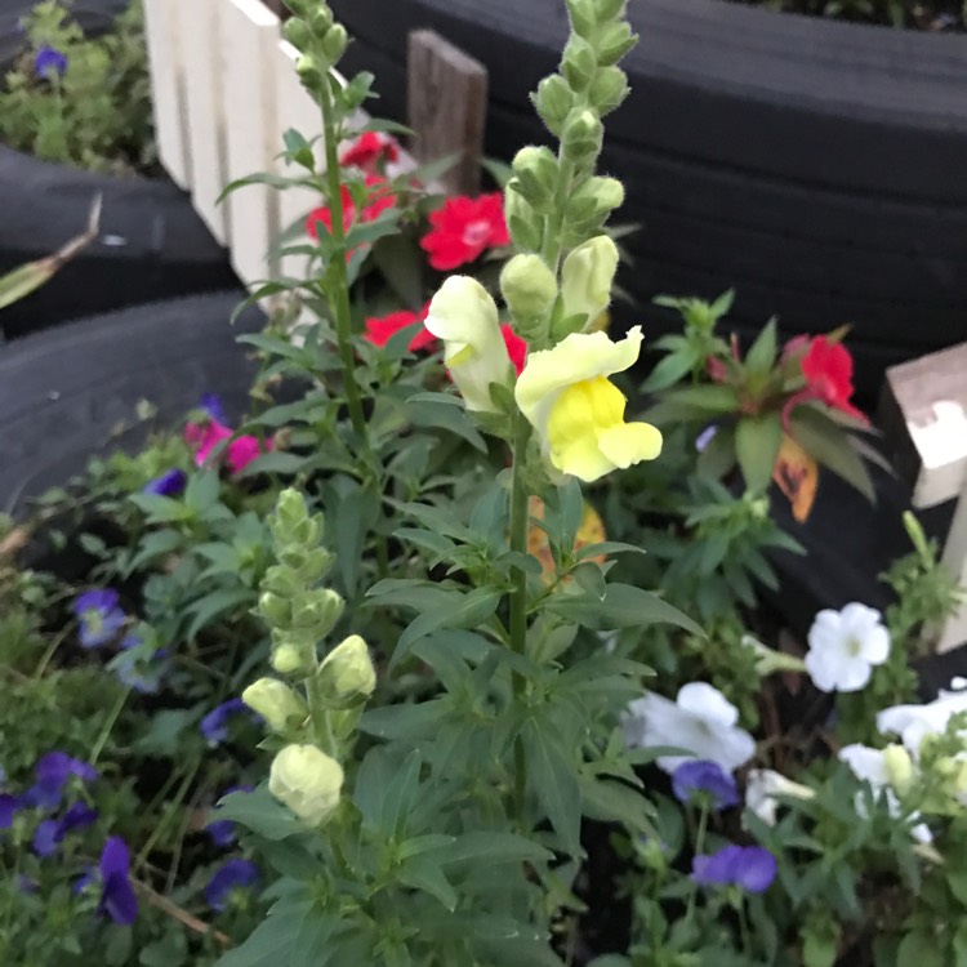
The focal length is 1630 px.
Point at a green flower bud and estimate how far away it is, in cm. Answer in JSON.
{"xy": [589, 277], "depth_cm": 41.9}
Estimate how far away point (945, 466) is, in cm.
67.1
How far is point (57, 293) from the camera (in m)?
0.989
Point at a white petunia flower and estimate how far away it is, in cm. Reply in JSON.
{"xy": [690, 727], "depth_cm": 68.5}
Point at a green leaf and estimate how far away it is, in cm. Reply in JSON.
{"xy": [619, 610], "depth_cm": 45.1}
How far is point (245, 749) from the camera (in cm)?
70.0
